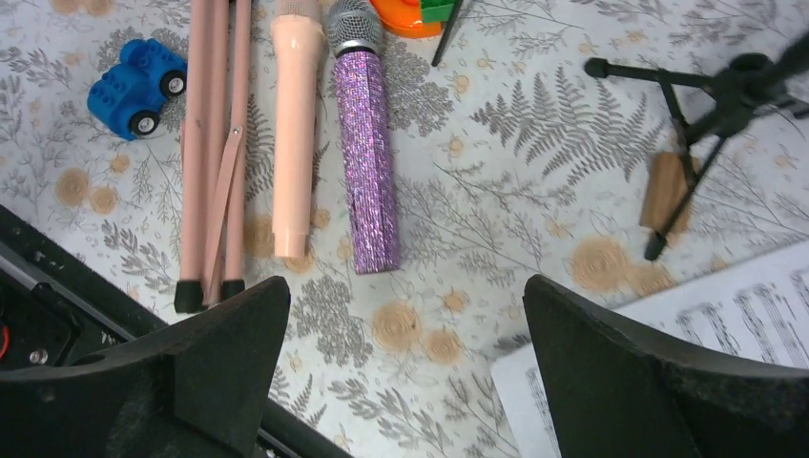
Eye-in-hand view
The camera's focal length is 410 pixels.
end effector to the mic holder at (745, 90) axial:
0.141m
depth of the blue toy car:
0.377m
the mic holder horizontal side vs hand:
Right
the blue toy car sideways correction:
Left by 0.251m
